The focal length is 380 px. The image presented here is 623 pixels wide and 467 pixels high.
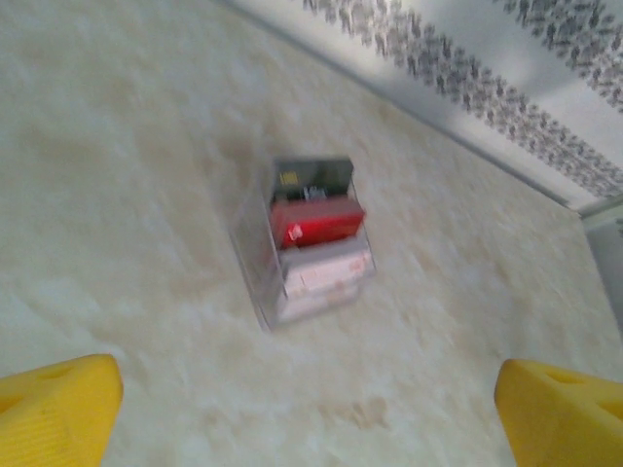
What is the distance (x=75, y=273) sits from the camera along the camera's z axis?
0.848ft

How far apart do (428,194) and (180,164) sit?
1.108 ft

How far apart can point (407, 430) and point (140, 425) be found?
0.771 ft

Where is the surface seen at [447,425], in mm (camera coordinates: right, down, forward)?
(143, 189, 381)

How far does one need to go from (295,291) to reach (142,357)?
11.8 cm

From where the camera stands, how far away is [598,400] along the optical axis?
0.070m

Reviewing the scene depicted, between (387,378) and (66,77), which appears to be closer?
(66,77)

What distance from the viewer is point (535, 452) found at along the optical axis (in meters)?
0.079

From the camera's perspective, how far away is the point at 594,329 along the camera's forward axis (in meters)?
0.636

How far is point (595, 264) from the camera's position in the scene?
749 millimetres

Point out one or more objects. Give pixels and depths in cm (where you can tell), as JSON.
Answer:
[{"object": "credit cards", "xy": [316, 238], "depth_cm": 31.5}, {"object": "clear translucent surround", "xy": [251, 244]}]

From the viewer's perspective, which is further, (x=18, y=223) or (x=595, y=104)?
(x=595, y=104)

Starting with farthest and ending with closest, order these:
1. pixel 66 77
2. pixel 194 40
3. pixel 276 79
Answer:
pixel 276 79
pixel 194 40
pixel 66 77

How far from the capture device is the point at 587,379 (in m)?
0.078

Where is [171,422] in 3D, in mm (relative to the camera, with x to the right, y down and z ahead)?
(-89, 124, 254)

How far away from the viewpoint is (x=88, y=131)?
30.2 cm

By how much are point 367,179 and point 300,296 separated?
21.2 cm

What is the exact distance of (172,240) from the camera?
0.999 ft
